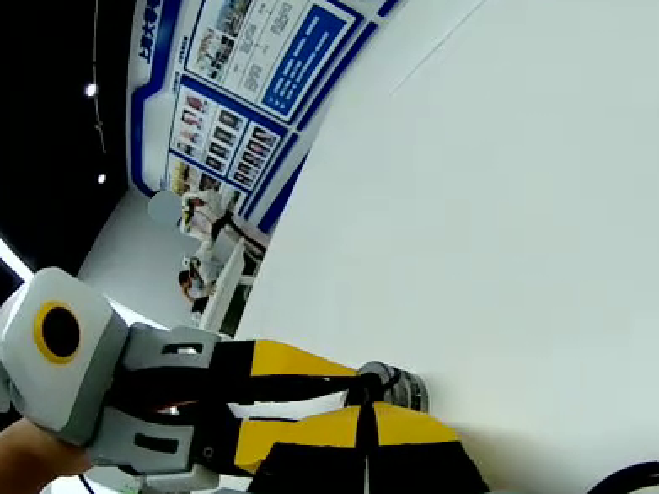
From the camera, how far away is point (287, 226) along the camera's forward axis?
65.6cm

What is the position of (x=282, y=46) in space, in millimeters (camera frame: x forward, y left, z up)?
(2190, 359, 1386)

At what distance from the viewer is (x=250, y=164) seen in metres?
3.33

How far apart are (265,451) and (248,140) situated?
3.21 meters

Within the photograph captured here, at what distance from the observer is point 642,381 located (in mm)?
57

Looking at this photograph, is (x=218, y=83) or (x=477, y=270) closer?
(x=477, y=270)

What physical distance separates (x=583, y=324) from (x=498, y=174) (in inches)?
3.60

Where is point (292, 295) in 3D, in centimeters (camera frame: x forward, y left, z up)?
(39.8, 4.2, -5.5)

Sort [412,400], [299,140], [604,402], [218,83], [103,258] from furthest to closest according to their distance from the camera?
[103,258] > [299,140] > [218,83] > [412,400] > [604,402]

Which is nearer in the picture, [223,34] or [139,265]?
[223,34]

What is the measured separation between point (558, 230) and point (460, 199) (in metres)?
0.07

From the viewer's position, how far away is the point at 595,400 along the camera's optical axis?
6.7 cm

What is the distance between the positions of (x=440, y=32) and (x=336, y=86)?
7.387ft

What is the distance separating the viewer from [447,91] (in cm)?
25.9

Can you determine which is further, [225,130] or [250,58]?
[225,130]

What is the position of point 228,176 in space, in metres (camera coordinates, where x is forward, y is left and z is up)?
(3.546, 1.057, 0.722)

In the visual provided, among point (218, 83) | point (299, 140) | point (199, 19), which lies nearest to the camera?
point (199, 19)

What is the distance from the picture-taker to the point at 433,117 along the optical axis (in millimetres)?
259

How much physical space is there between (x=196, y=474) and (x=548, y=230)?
0.17 m

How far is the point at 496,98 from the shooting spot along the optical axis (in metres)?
0.18

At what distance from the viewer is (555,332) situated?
91 millimetres

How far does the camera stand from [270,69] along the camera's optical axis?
2389 millimetres

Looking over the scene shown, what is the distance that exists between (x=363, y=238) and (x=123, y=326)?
0.601ft
